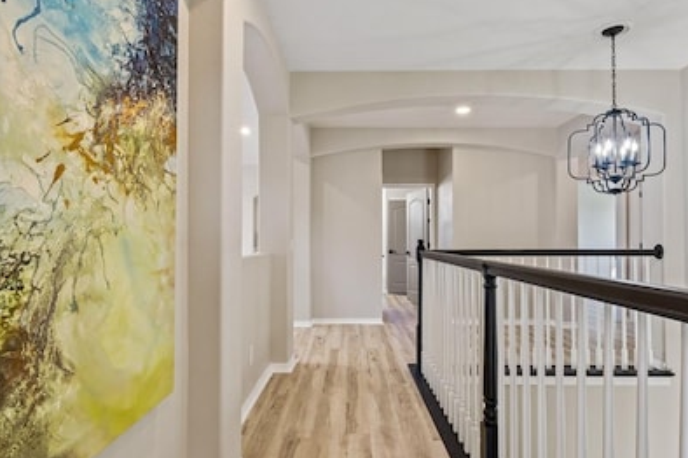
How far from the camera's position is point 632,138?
11.7 feet

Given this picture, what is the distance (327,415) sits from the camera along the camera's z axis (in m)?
2.99

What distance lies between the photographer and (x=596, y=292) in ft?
3.54

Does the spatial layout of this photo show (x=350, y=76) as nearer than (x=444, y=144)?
Yes

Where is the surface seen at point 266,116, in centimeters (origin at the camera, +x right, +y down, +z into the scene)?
(-66, -95, 396)

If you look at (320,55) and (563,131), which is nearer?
(320,55)

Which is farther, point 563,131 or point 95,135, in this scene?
point 563,131

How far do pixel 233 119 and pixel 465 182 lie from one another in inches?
202

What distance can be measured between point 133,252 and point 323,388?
2521 millimetres

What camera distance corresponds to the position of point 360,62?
3879mm

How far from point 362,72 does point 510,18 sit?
134 cm

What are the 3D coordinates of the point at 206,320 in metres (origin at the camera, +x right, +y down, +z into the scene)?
(-0.54, 0.36, 1.86)

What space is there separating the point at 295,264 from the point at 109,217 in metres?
4.93

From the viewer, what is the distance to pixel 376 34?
11.0 ft

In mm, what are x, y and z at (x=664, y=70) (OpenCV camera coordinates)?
(2828, -1398, 4149)

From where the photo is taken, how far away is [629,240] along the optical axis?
6037mm

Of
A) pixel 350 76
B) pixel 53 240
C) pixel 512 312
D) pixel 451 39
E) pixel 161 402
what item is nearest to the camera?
pixel 53 240

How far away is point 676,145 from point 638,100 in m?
0.52

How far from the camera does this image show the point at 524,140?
6.48 metres

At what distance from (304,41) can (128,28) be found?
2.35 m

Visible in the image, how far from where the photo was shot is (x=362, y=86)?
408cm

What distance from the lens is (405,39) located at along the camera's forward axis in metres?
3.45

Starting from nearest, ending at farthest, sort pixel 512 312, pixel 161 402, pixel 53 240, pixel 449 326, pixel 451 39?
pixel 53 240 < pixel 161 402 < pixel 512 312 < pixel 449 326 < pixel 451 39
